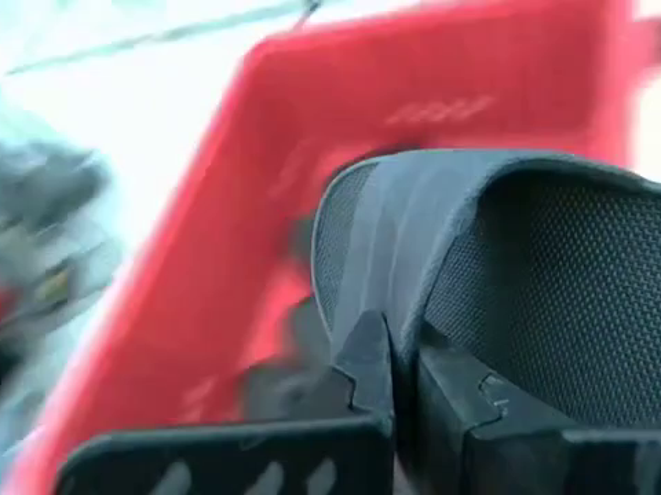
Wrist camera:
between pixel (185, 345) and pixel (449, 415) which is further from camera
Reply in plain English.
I think pixel (185, 345).

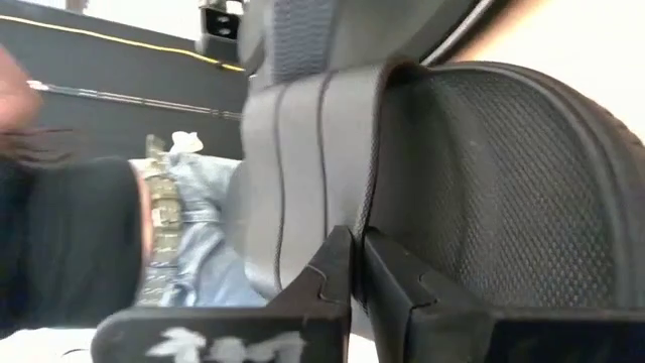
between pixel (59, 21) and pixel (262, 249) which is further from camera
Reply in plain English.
I think pixel (59, 21).

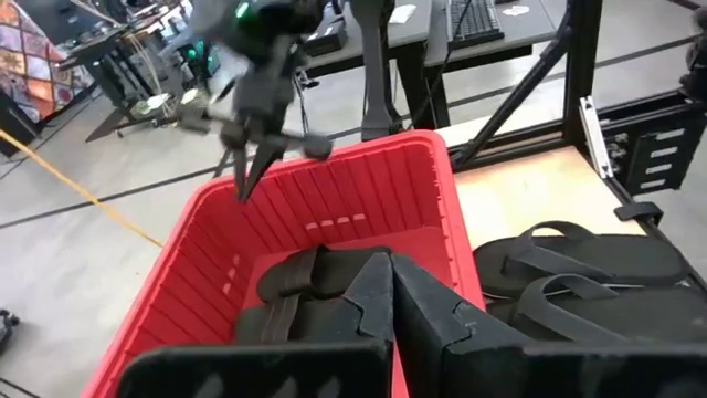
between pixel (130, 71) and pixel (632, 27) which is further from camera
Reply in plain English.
I think pixel (130, 71).

